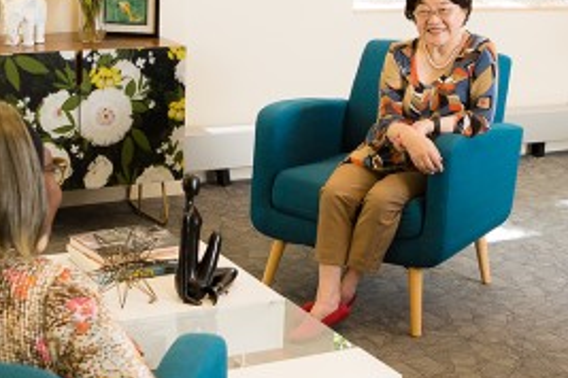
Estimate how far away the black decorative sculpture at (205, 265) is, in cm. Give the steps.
Edges: (197, 177), (188, 304)
Actual span ≈ 32.2 cm
Apparent span = √((197 - 188)² + (304 - 177)²) = 127 px
Focal length ≈ 1290 px
Depth = focal length · actual span / apparent span = 1290 · 32.2 / 127 = 327.1 cm
